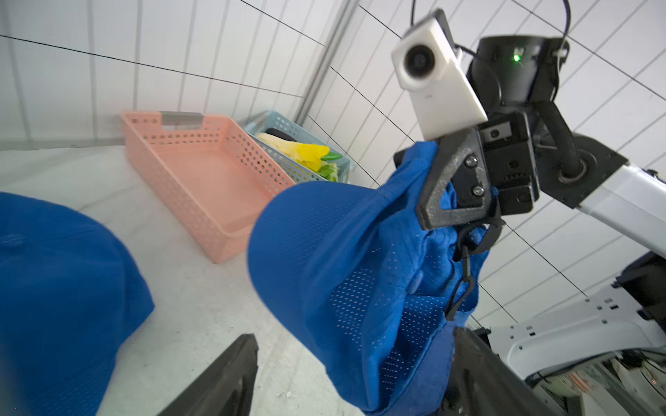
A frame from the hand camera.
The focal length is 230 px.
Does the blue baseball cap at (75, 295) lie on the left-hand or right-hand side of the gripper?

left

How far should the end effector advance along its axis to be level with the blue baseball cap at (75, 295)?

0.100 m

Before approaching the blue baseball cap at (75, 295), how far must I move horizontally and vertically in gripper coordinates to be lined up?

0.255 m left; 0.079 m down

